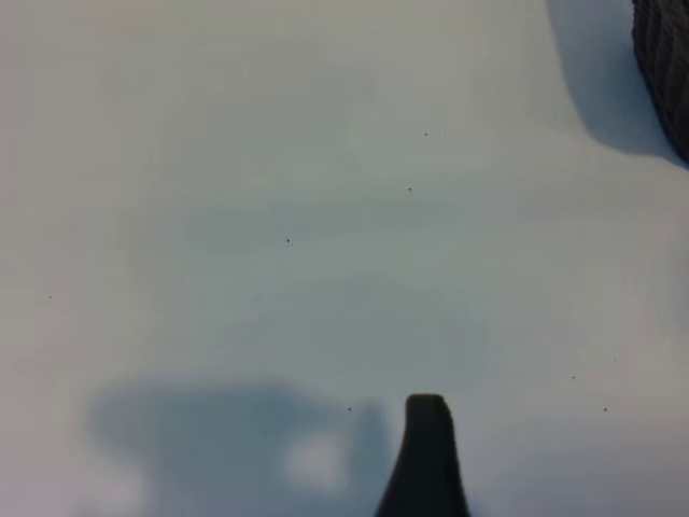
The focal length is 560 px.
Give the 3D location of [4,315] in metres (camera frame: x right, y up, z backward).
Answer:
(-0.197, -0.040, -0.319)

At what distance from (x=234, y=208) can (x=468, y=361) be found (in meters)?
0.168

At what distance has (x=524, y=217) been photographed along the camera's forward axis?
33.5cm

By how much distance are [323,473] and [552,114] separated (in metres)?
0.267

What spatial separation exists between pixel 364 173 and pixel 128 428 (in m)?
0.197

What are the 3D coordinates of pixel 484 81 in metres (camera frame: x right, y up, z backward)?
(0.093, 0.114, -0.390)

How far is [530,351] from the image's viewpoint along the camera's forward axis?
0.970 feet

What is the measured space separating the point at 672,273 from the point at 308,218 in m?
0.211

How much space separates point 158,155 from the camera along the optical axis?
1.213ft

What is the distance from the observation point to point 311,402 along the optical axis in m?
0.288

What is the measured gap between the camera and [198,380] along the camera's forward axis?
29.7cm

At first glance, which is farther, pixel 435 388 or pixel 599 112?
pixel 599 112

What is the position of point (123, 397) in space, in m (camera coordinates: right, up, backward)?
(-0.120, -0.081, -0.294)

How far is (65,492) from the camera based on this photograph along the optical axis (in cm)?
27.3

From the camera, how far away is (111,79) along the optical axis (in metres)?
0.404

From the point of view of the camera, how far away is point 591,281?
1.030ft

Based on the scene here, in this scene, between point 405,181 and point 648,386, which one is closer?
point 648,386

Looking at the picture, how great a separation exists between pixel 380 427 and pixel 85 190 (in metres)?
0.237

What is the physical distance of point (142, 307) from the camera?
0.318m

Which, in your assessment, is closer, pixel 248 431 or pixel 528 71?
pixel 248 431

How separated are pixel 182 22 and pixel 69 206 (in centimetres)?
17.2
